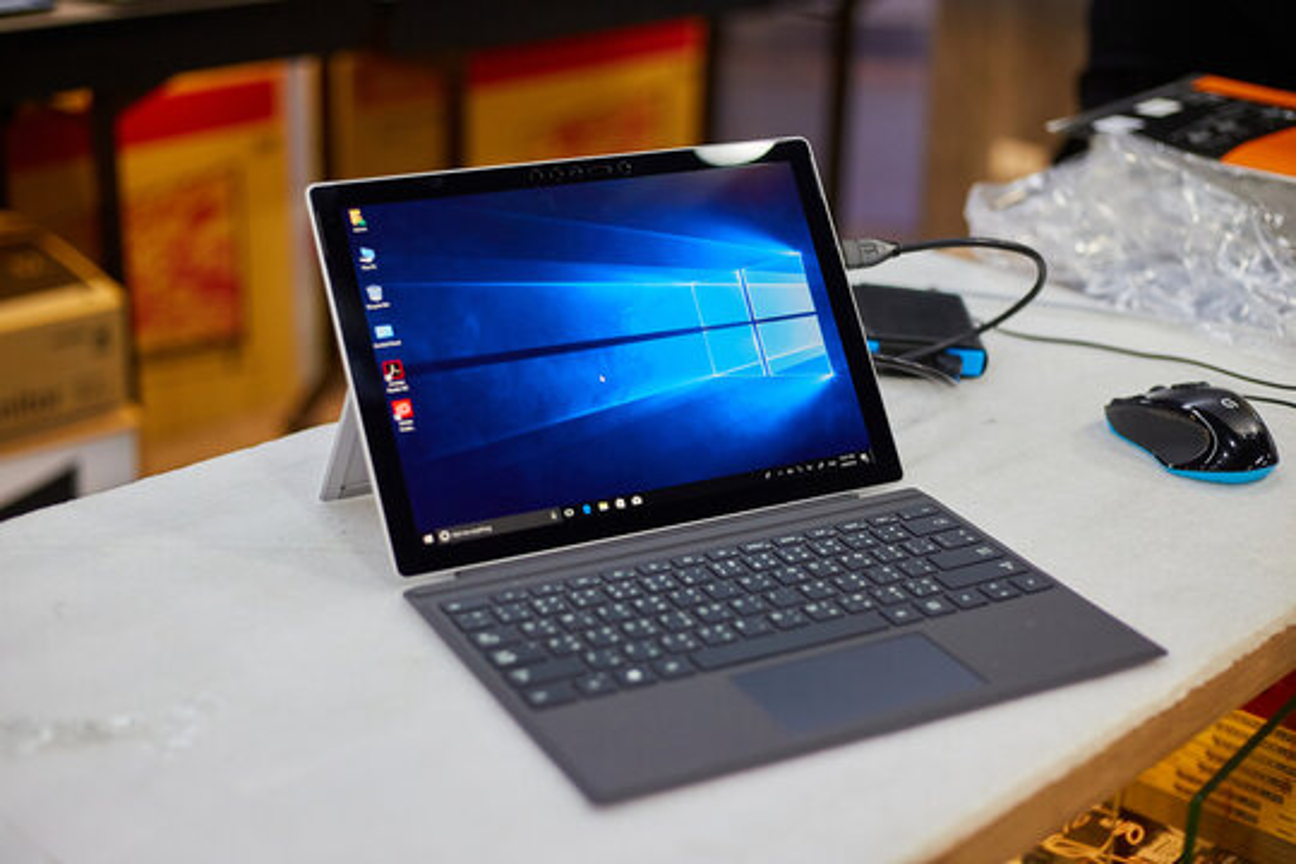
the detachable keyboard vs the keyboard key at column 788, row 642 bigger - The detachable keyboard
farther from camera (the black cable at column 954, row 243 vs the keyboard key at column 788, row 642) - The black cable
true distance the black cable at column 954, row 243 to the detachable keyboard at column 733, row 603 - 39.4 cm
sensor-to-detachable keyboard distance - 120.0 cm
